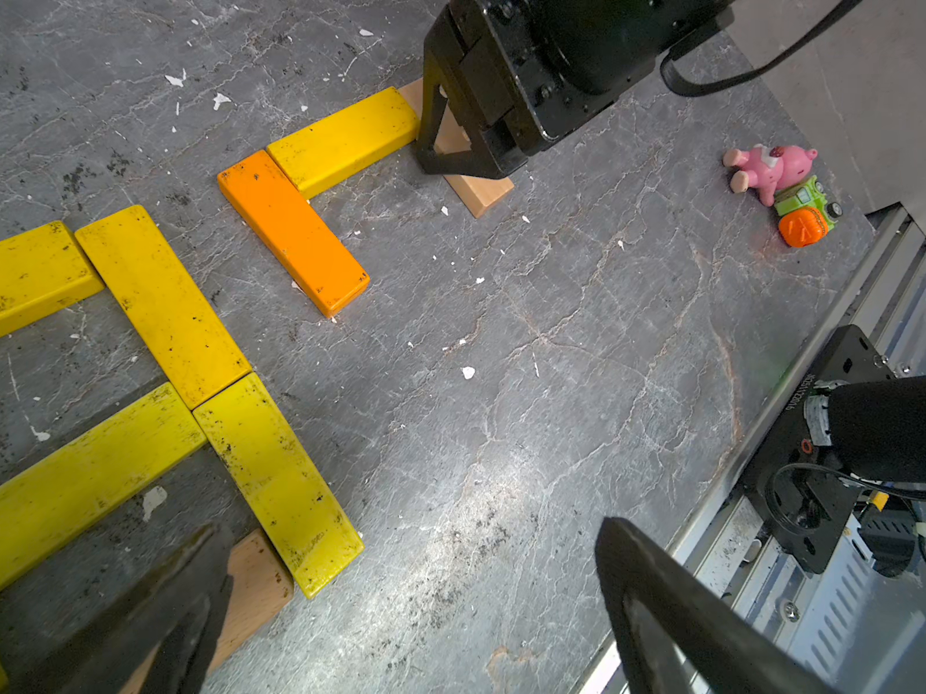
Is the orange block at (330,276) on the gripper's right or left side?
left
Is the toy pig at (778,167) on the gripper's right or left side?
right
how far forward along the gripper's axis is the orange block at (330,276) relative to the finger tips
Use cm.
12.7
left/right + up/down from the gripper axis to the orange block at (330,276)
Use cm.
4.3 left; 2.2 up
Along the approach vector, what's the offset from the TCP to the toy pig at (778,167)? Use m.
0.285
